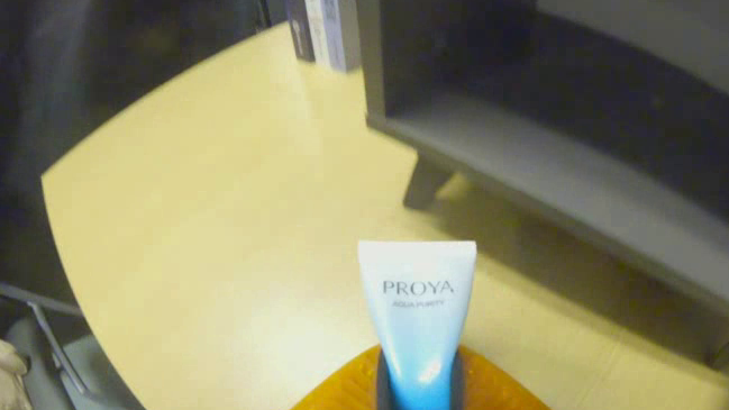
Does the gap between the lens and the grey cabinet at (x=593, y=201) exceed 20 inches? No
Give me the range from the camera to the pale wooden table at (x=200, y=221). 14.7 inches
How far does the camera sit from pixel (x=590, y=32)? 13.2 inches
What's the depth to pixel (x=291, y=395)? 9.8 inches
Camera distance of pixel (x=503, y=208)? 12.8 inches
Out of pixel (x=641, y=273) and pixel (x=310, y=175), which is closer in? Pixel (x=641, y=273)
